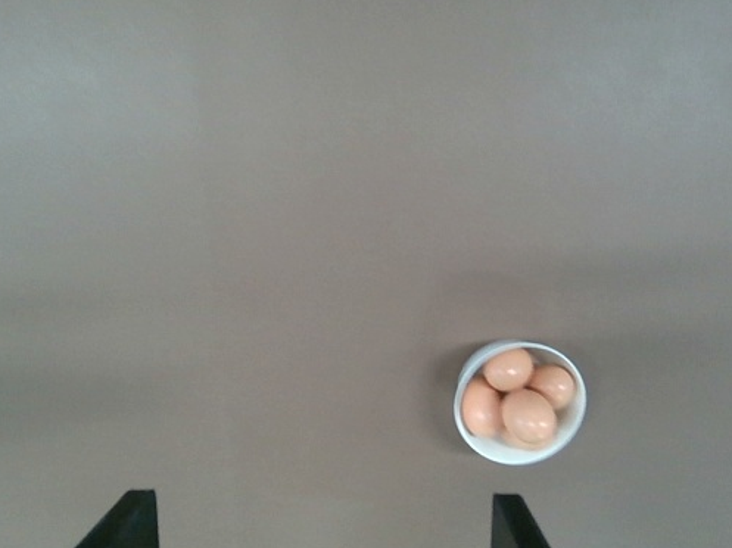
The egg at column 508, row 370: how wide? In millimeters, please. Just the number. 44
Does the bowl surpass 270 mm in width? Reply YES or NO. NO
